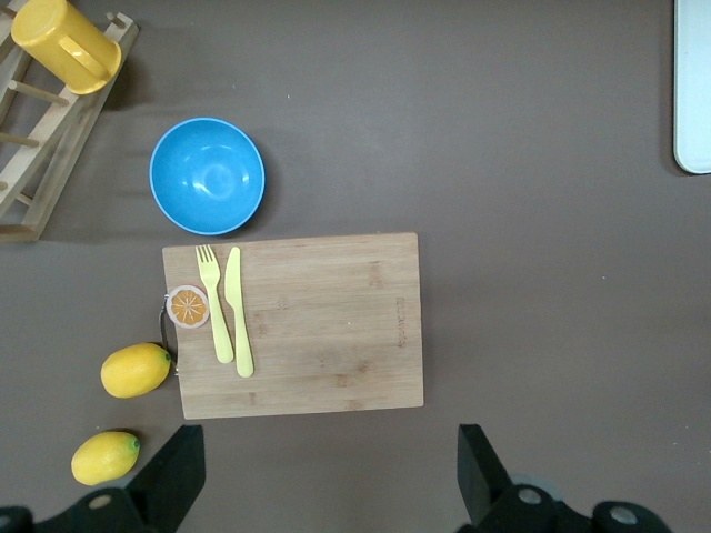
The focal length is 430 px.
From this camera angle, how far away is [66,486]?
0.61 meters

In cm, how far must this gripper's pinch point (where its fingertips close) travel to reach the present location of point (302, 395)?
43.7

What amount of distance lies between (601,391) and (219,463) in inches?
21.57

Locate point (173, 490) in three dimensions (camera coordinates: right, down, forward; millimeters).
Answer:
(-55, 65, 126)

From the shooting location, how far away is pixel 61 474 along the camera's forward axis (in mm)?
604

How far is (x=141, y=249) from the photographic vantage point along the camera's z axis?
0.56 m

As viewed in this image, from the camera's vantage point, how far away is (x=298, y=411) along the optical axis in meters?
0.59

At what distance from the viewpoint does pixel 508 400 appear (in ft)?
1.97

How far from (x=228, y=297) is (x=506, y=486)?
492 millimetres

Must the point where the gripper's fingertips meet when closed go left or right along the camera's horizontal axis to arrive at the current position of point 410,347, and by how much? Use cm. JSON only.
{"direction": "right", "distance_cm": 7.9}

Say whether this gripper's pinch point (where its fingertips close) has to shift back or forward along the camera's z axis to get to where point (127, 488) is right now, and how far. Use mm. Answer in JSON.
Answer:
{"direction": "back", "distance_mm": 47}

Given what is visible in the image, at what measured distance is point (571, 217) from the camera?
565 millimetres

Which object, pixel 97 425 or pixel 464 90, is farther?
pixel 97 425

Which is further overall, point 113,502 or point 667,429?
point 667,429

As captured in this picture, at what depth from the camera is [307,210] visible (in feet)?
1.83

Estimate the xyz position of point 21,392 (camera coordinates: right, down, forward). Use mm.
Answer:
(-463, 167, 586)

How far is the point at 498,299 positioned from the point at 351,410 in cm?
25.0

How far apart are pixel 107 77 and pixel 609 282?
2.179 ft

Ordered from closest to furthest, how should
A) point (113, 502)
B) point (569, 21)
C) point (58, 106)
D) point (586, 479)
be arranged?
point (113, 502) → point (58, 106) → point (569, 21) → point (586, 479)

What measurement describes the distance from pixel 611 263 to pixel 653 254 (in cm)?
5.8

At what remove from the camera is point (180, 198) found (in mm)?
522

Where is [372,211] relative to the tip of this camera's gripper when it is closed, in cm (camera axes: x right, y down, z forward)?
(2.8, -14.0, 39.5)

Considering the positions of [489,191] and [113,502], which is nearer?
[113,502]

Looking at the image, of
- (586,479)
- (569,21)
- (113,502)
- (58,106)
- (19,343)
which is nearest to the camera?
(113,502)

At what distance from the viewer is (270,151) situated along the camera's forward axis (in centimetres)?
54.7

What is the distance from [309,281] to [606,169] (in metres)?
0.41

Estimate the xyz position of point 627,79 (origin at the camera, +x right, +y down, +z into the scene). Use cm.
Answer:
(34.0, -24.4, 54.1)
